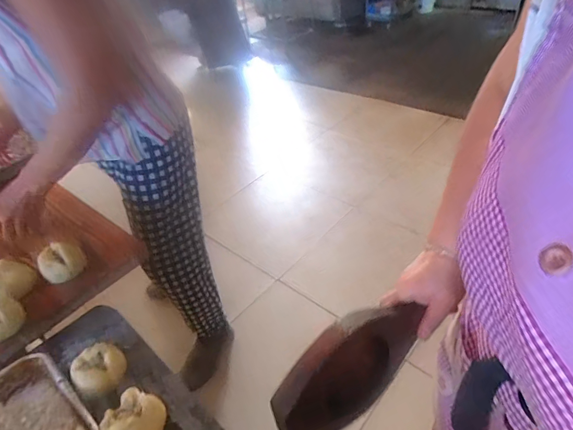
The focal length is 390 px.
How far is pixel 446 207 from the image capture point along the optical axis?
494mm

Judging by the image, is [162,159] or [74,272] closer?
[74,272]

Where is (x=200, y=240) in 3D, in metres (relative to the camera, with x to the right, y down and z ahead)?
(-0.267, 0.080, 1.197)

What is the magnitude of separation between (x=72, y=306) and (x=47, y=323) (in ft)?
0.15

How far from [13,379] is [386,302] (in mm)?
574

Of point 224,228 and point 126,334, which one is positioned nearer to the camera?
point 126,334

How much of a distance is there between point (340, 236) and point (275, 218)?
0.36 meters

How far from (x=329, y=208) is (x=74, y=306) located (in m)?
1.45

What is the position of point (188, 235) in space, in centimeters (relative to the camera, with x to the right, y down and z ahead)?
(-29.1, 5.9, 114.0)

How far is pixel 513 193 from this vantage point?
243mm

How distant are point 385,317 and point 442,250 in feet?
0.40

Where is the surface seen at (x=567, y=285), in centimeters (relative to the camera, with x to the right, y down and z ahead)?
(14.3, 3.6, 19.6)

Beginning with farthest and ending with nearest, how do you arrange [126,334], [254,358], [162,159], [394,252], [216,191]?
1. [216,191]
2. [394,252]
3. [254,358]
4. [162,159]
5. [126,334]

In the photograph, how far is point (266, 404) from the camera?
1.40 m

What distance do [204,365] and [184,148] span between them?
0.79m

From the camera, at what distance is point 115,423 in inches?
19.64

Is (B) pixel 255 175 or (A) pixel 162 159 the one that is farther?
(B) pixel 255 175

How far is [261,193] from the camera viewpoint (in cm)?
218.6

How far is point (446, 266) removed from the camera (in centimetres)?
49.6

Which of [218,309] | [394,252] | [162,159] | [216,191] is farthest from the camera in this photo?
[216,191]

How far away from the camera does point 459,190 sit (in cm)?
49.0

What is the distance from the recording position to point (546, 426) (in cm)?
21.3

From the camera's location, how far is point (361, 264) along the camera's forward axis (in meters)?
1.76
